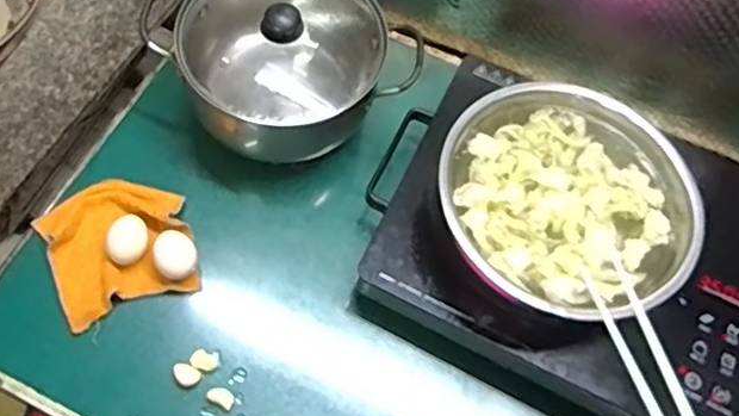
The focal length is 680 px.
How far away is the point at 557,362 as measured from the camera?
65.5 centimetres

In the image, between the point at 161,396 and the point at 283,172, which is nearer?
the point at 161,396

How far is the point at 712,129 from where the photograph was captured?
85.7 centimetres

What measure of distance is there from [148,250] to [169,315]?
70 millimetres

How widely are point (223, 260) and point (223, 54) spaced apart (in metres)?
0.250

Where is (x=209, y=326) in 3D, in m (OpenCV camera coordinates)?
(-0.162, 0.117, 0.680)

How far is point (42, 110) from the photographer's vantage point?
0.785 metres

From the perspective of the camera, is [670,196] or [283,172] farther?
[283,172]

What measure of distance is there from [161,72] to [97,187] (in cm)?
17.9

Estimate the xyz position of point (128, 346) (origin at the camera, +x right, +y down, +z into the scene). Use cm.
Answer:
(-24.1, 13.6, 66.8)

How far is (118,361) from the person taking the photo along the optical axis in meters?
0.662

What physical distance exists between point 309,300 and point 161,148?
9.86 inches

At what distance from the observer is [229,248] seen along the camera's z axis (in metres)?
0.724

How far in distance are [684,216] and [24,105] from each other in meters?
0.736

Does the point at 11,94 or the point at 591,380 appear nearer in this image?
the point at 591,380

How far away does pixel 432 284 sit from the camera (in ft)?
2.199

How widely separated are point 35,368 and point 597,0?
0.693 m

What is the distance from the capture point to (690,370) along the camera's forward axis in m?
0.674

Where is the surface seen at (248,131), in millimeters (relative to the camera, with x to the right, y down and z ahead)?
(-135, -85, 741)

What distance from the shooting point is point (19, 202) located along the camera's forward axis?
0.885 meters

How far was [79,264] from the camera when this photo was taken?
68.4cm
